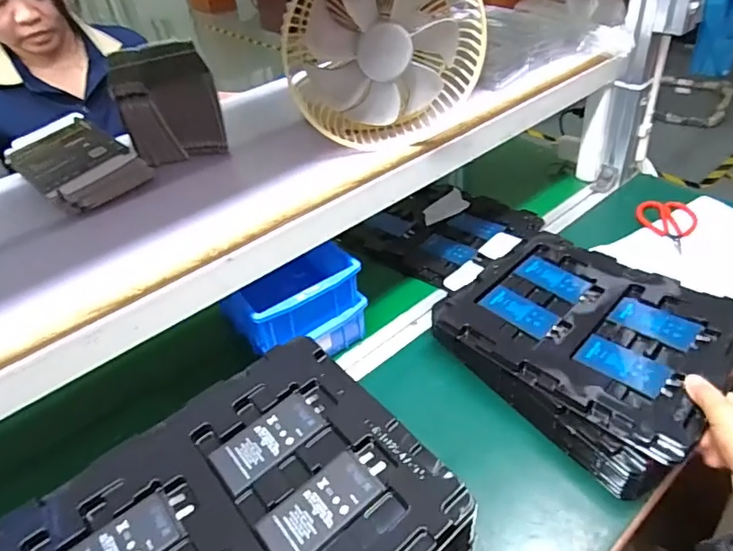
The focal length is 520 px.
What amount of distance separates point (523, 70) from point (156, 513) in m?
0.625

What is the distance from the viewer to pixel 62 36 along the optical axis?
0.921m

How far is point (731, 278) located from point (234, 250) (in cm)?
63.5

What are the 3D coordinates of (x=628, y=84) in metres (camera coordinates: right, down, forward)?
(0.387, -0.282, 0.746)

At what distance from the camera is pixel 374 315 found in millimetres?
698

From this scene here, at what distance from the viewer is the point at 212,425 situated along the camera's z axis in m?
0.430

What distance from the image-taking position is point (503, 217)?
2.583 ft

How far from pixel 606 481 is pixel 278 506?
306mm

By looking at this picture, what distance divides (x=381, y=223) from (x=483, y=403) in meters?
0.362

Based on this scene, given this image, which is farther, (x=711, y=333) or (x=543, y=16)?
(x=543, y=16)

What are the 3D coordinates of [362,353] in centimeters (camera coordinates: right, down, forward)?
(-0.4, 9.6, 64.7)

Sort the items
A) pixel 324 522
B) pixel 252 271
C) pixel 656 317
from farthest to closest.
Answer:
pixel 656 317 > pixel 252 271 > pixel 324 522

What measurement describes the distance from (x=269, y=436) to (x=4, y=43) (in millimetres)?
886

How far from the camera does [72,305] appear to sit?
41.4cm

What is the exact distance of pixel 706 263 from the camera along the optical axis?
0.698m

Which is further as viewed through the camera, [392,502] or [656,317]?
[656,317]

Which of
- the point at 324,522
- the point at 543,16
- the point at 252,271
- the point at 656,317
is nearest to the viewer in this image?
the point at 324,522

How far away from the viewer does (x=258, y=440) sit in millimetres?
419

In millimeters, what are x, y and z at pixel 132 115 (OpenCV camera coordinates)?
(-238, -164, 538)

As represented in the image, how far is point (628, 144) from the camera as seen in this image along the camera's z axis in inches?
31.53

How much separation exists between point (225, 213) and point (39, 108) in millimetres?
699

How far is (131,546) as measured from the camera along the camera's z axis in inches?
14.44

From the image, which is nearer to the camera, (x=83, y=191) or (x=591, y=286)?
(x=83, y=191)
